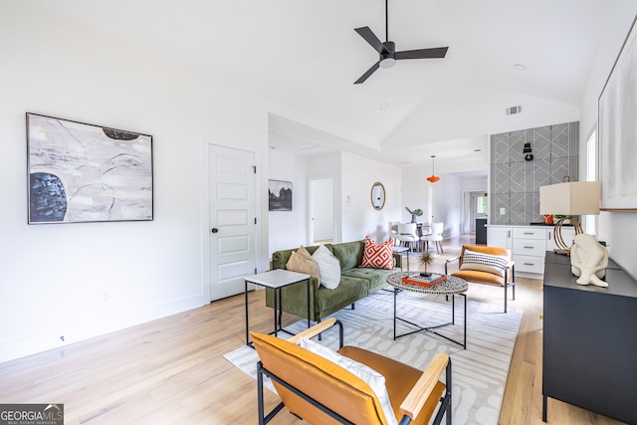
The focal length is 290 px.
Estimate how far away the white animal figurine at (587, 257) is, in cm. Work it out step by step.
Edge pixels: (588, 234), (588, 285)
Physical size ~ 29.1 cm
Apparent size = 285 - 234 = 51 px
Distance = focal length * physical size / apparent size = 290 * 29.1 / 51 = 165.5 cm
